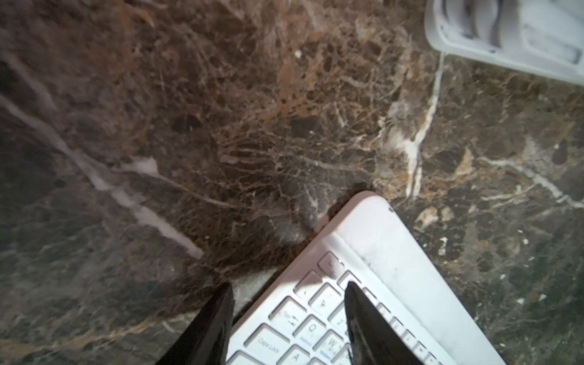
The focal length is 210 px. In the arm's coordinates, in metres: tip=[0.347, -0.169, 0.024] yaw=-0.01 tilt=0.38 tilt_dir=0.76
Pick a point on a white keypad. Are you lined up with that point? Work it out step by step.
White keypad: at (331, 344)
Spot straight below the gripper: (284, 283)
Error right in the picture: about 0.028 m
Error up in the picture: about -0.044 m
Picture right, in the arm's axes = (cos(yaw), sin(yaw)) = (cos(-0.01), sin(-0.01)) = (1.000, -0.010)
Picture up, in the arm's axes = (-sin(yaw), cos(yaw)) = (0.010, 1.000)
Move = error right * picture right + error up * picture up = 0.028 * (1.000, -0.010) + (-0.044) * (0.010, 1.000) = (0.028, -0.044) m
Goal = tip + move = (0.347, -0.169) + (0.028, -0.044) = (0.375, -0.213) m
Length of the move = sqrt(0.028^2 + (-0.044)^2) = 0.052 m
Lined up (within 0.02 m)? 0.052 >= 0.02, so no
